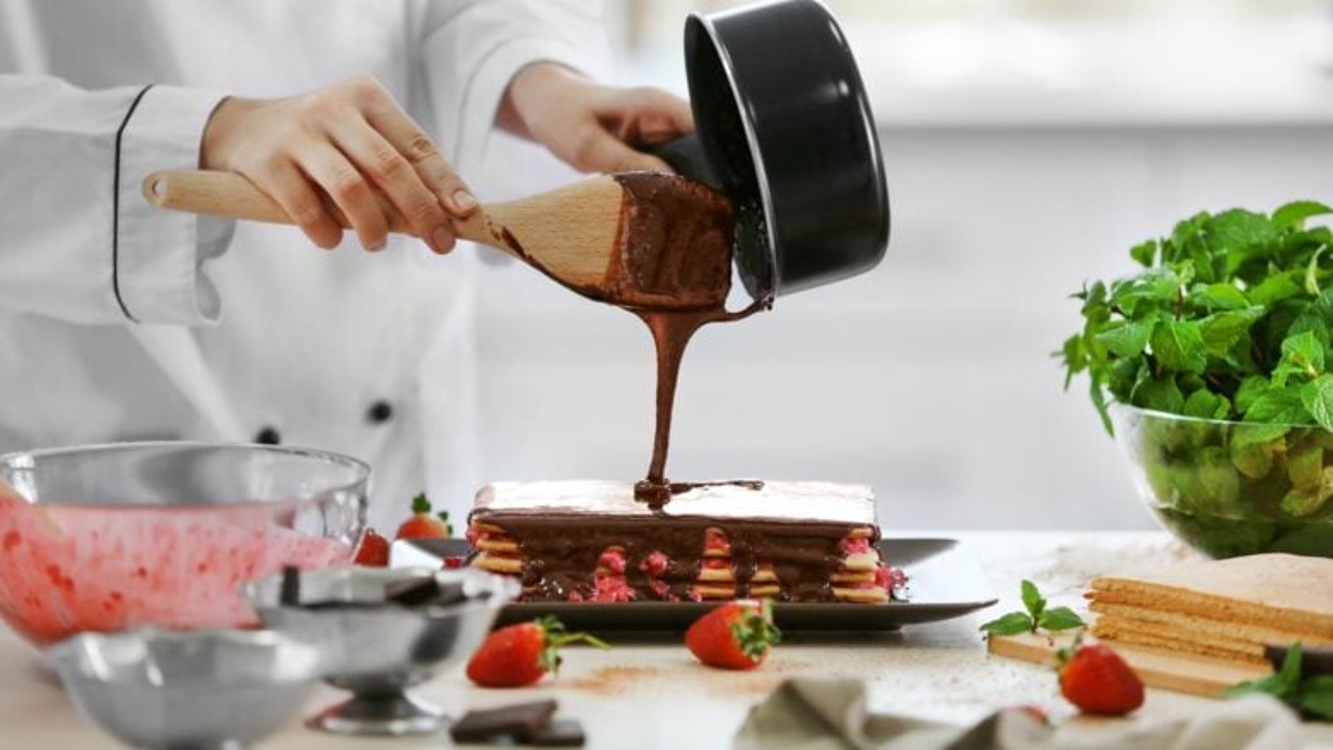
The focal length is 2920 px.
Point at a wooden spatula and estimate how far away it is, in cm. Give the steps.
Location: (549, 233)
Endpoints: (144, 187), (728, 248)
Size in the image = √((728 − 144)² + (248 − 187)²) = 587 px
Real size ≈ 28.7 cm
Distance from the camera = focal length × real size ÷ size in the image = 2920 × 28.7 ÷ 587 = 142.8 cm
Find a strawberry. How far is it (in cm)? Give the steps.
Location: (523, 653)
Endpoints: (469, 672), (585, 632)
Size in the image = √((585 − 469)² + (672 − 632)²) = 123 px
Real size ≈ 5.3 cm
Distance from the camera = focal length × real size ÷ size in the image = 2920 × 5.3 ÷ 123 = 125.8 cm
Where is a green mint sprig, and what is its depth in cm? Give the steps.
Location: (1033, 615)
Endpoints: (981, 626), (1074, 612)
Size in the image = √((1074 − 981)² + (626 − 612)²) = 94 px
Real size ≈ 4.3 cm
Distance from the camera = focal length × real size ÷ size in the image = 2920 × 4.3 ÷ 94 = 133.6 cm
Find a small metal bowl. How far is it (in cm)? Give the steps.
Location: (383, 639)
Endpoints: (267, 626), (489, 629)
Size in the image = √((489 − 267)² + (629 − 626)²) = 222 px
Real size ≈ 8.9 cm
Distance from the camera = focal length × real size ÷ size in the image = 2920 × 8.9 ÷ 222 = 117.1 cm
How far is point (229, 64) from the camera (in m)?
1.80
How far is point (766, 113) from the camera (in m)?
1.36
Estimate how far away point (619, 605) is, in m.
1.35
